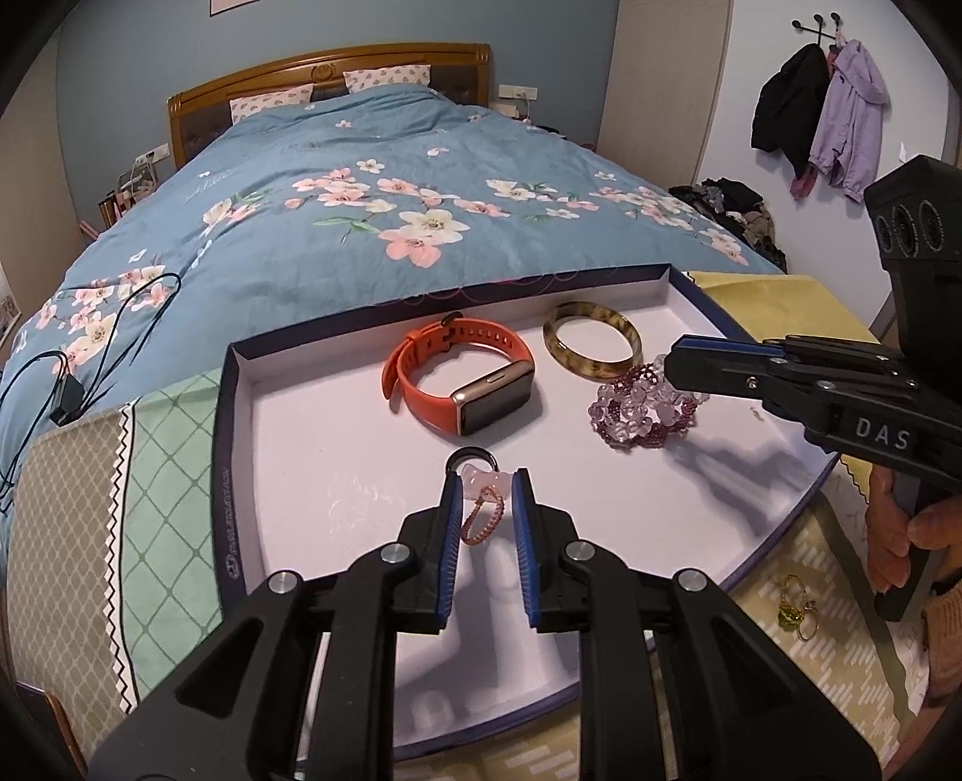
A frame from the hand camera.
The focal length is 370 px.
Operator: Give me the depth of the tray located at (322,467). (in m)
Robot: 0.153 meters.
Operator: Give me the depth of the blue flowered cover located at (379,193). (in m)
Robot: 0.519 meters.
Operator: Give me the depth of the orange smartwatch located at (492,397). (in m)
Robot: 0.162 meters.
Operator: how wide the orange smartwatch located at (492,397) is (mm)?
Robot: 67 millimeters.
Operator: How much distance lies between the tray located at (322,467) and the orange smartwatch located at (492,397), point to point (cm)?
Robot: 8.3 centimeters.
